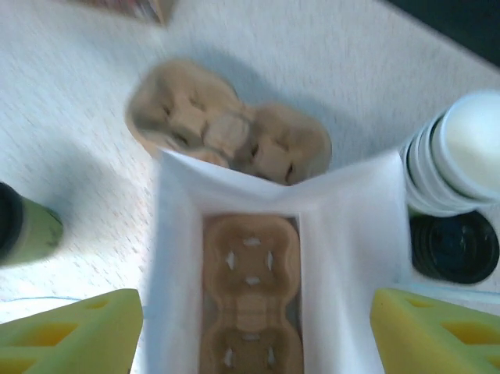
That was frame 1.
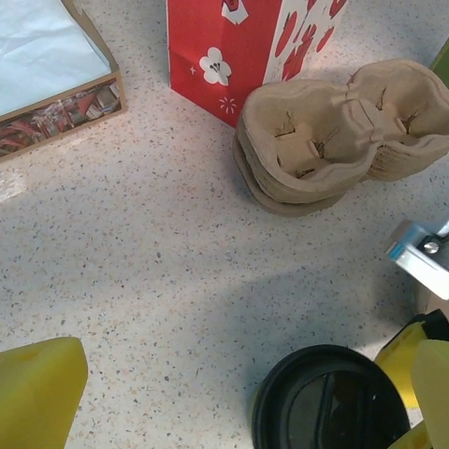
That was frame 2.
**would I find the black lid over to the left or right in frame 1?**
Left.

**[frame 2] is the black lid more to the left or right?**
Right.

